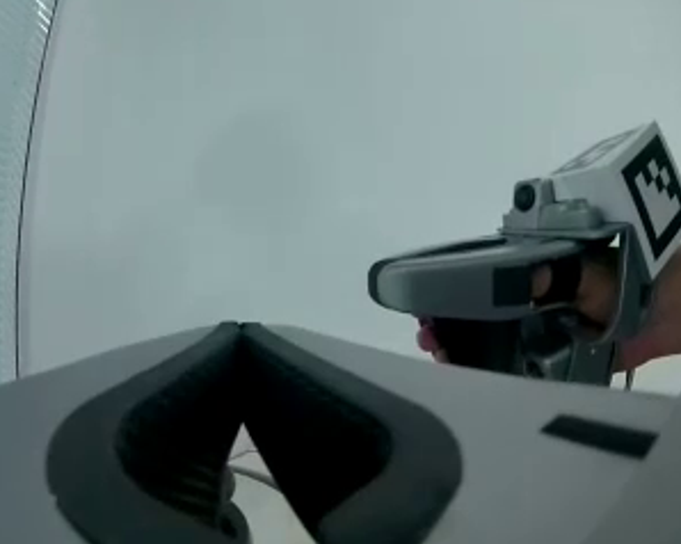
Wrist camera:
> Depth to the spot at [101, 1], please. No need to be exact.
The depth is 53 centimetres.
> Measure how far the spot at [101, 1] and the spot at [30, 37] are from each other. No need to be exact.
Just about 30 centimetres.
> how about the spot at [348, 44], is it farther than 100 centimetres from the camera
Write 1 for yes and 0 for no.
0
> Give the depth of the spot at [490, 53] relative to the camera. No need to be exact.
Roughly 84 centimetres.
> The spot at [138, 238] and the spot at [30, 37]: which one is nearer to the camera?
The spot at [30, 37] is closer to the camera.
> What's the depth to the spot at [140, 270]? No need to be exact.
The spot at [140, 270] sits about 76 centimetres away.
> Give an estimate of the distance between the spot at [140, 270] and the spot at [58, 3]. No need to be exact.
approx 66 centimetres
